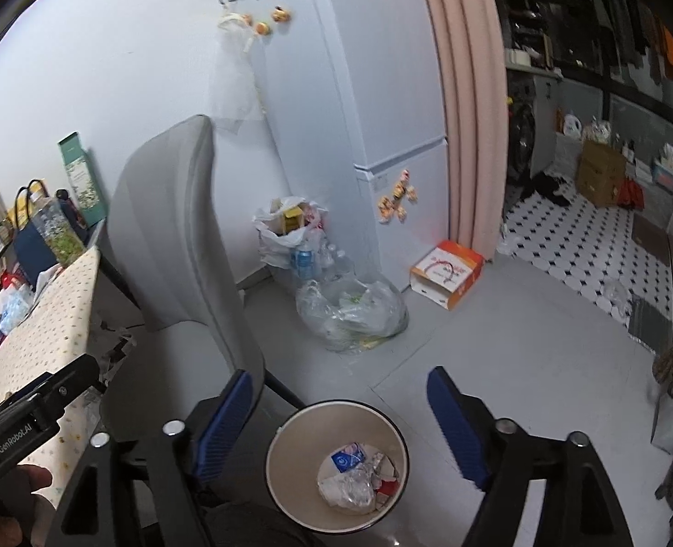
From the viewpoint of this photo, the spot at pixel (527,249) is 122.2cm away.
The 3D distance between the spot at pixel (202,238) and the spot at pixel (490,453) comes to 38.9cm.
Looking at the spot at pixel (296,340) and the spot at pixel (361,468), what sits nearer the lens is the spot at pixel (361,468).
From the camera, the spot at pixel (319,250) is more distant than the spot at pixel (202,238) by 69.7cm.
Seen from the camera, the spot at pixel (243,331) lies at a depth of 47.1cm.
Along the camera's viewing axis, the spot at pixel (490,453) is 5.8cm out.
